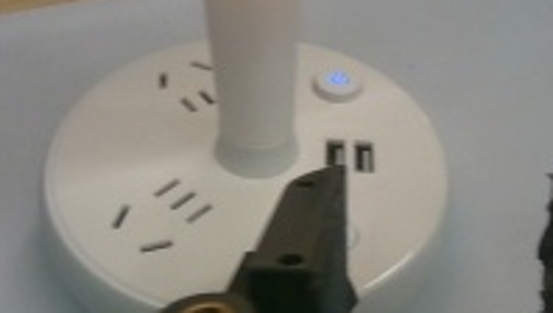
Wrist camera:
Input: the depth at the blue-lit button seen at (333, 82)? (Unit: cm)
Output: 20.3 cm
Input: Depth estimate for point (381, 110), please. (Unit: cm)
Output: 19.8 cm
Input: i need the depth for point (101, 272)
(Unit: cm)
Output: 15.6 cm
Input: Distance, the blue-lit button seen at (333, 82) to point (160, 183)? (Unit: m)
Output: 0.066 m
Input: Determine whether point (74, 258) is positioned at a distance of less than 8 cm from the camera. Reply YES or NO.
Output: NO
